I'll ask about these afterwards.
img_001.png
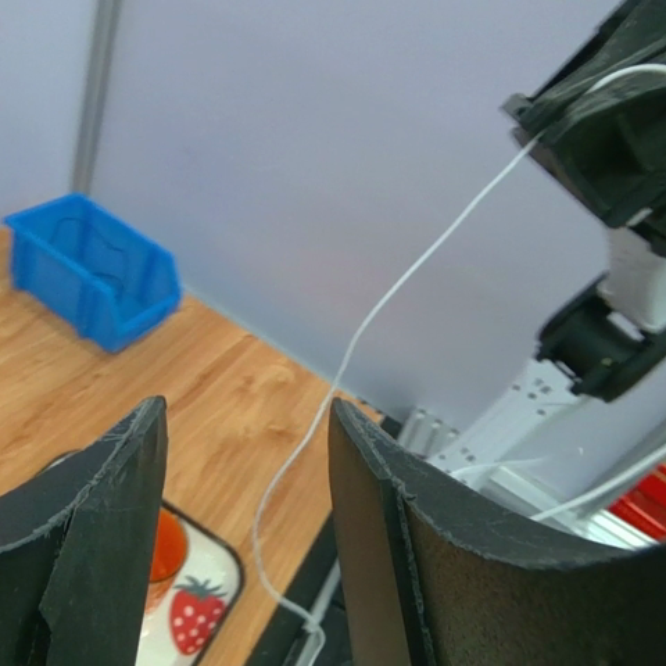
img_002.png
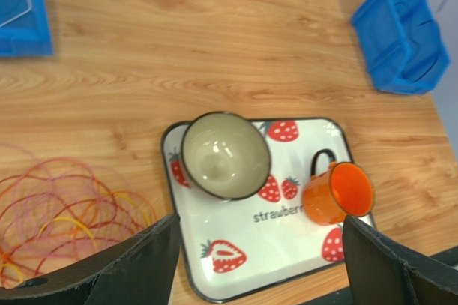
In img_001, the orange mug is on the left.
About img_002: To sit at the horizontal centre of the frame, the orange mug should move left.
